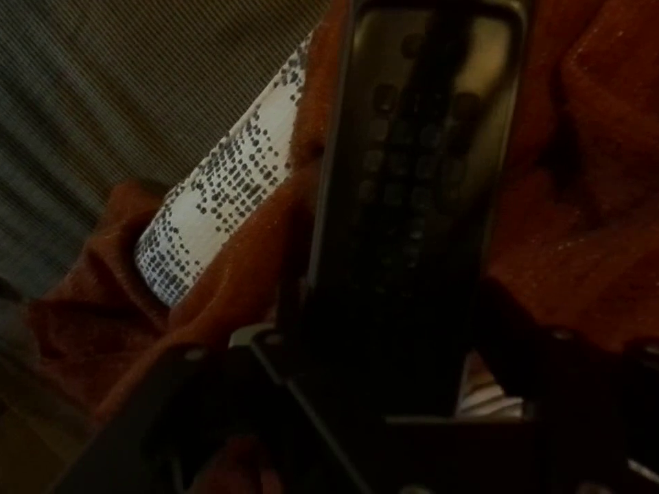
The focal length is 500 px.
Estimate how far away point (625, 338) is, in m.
0.240
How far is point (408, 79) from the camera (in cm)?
14.0
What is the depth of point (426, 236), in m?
0.148
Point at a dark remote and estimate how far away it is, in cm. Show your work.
Location: (432, 55)
Endpoints: (320, 186), (491, 214)
Apparent span = √((491 − 320)² + (214 − 186)²) = 173 px
Real span ≈ 5.0 cm
Distance from the camera = focal length × real span / apparent span = 500 × 5.0 / 173 = 14.5 cm
